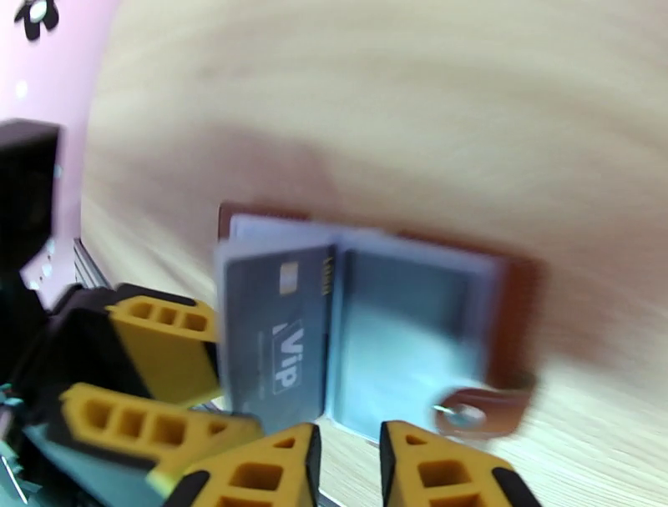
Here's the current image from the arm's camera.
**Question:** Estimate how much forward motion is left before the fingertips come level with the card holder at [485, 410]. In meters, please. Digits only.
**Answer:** 0.010

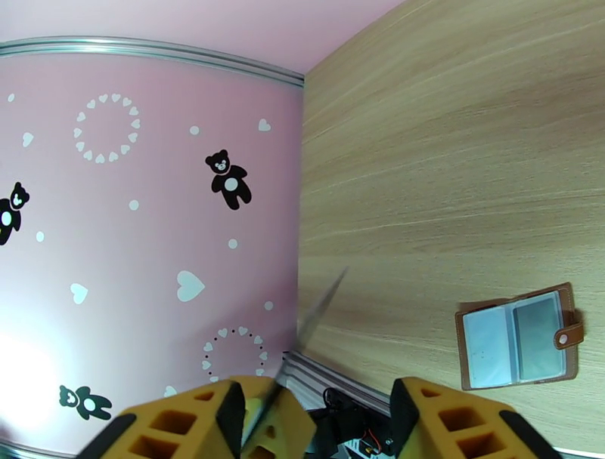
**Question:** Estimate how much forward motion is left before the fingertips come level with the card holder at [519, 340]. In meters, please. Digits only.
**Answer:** 0.142

